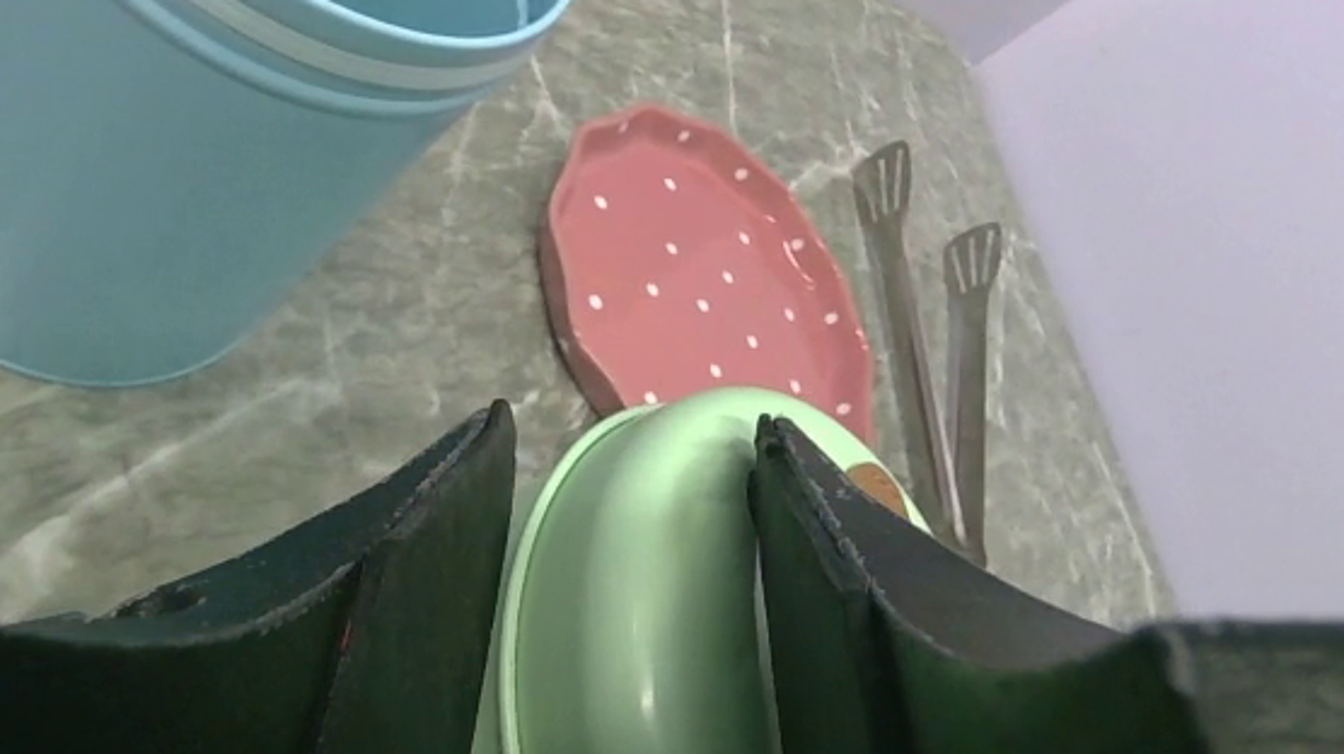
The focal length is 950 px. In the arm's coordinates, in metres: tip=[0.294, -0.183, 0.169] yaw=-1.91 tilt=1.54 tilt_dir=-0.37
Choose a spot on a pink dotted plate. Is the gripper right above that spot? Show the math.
Pink dotted plate: pixel (690, 279)
Going straight down, the gripper lands at: (606, 446)
Gap right in the picture ≈ 0.145 m
Gap up in the picture ≈ 0.196 m
Picture right, in the arm's axes = (cos(yaw), sin(yaw)) = (cos(-1.91), sin(-1.91)) = (-0.333, -0.943)
Picture up, in the arm's axes = (-sin(yaw), cos(yaw)) = (0.943, -0.333)
Move = gap right × picture right + gap up × picture up = 0.145 × (-0.333, -0.943) + 0.196 × (0.943, -0.333) = (0.137, -0.202) m
Goal = tip + move = (0.294, -0.183) + (0.137, -0.202) = (0.431, -0.385) m
Length of the move = √(0.137² + (-0.202)²) = 0.244 m
Lined up (within 0.02 m)? 0.244 ≥ 0.02, so no
